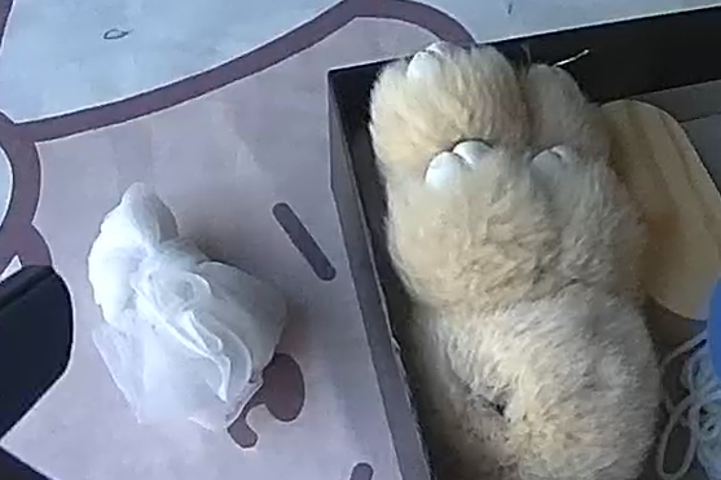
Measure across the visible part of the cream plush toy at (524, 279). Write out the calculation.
Actual size ≈ 7.4 cm
Edges: (408, 303), (644, 255)
Apparent size = √((644 − 408)² + (303 − 255)²) = 241 px
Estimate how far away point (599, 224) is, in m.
0.28
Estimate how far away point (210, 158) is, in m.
0.36
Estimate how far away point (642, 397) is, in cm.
26.3
